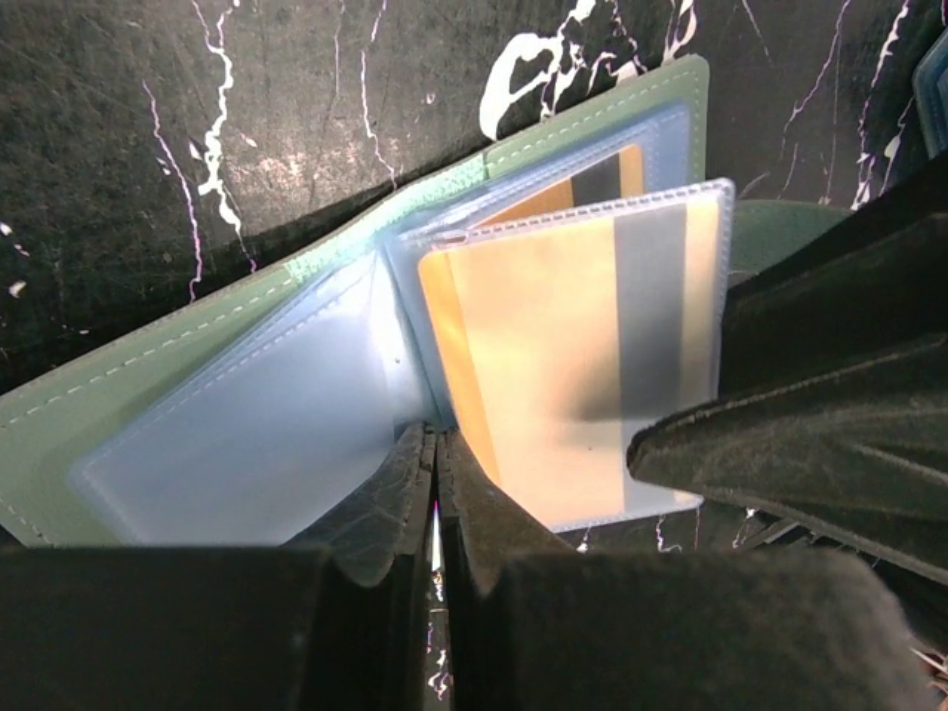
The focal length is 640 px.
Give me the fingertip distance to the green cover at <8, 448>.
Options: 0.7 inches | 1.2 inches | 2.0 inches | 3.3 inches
3.3 inches
